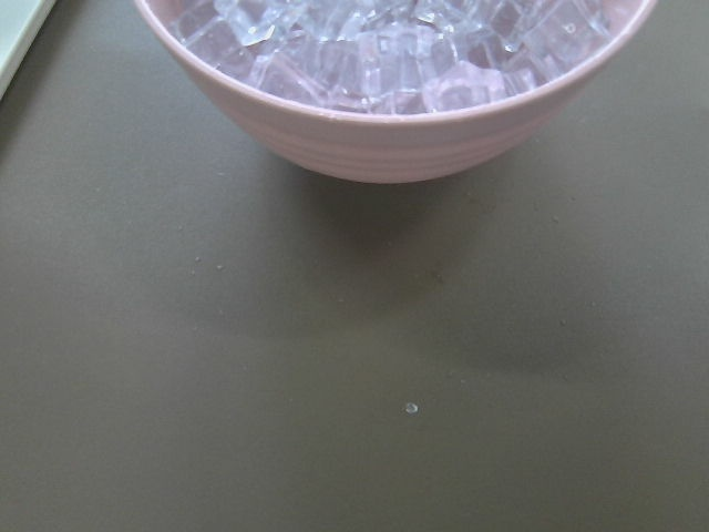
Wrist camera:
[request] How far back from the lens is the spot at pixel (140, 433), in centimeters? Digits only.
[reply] 22.4
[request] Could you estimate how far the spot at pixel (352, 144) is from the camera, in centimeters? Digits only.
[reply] 15.7
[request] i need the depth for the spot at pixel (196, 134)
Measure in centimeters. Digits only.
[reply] 27.7
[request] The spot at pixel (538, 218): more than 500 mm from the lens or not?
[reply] No.
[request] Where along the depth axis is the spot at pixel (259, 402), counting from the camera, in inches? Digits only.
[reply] 9.0
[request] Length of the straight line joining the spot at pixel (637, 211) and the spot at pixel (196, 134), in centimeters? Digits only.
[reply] 23.6
